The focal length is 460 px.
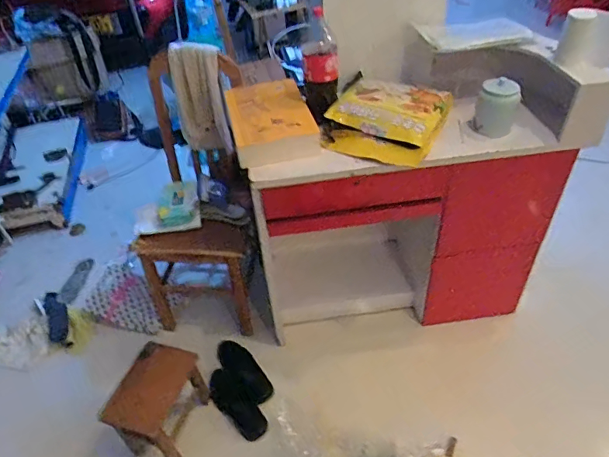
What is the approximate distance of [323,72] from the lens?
126.8cm

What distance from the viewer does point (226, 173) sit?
1.719 metres

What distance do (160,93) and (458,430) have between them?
1628 millimetres

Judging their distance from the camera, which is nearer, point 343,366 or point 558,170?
point 558,170

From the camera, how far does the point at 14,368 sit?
6.097 feet

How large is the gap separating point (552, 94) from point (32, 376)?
2.102 m

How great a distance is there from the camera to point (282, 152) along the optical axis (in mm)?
1283

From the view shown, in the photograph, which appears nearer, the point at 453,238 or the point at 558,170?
the point at 558,170

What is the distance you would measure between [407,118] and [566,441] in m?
1.168

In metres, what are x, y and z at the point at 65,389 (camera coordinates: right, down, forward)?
(-0.971, 0.654, 1.861)

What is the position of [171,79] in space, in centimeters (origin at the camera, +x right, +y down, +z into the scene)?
(-47.9, -53.5, 163.9)

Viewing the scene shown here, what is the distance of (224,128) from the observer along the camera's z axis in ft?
5.402

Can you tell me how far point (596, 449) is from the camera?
1.407m

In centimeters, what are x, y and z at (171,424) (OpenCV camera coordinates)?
(-42.2, 62.1, 144.6)

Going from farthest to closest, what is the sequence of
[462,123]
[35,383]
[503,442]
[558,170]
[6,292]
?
1. [6,292]
2. [35,383]
3. [503,442]
4. [462,123]
5. [558,170]

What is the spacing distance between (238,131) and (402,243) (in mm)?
782

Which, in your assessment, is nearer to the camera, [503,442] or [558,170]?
[558,170]

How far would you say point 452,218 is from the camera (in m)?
1.458

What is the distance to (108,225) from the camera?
8.561 ft

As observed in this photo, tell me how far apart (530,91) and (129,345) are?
1718 millimetres

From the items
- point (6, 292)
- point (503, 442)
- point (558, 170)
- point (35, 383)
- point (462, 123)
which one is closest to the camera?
point (558, 170)

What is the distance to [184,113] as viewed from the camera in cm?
168.6

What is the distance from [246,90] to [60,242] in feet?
5.131
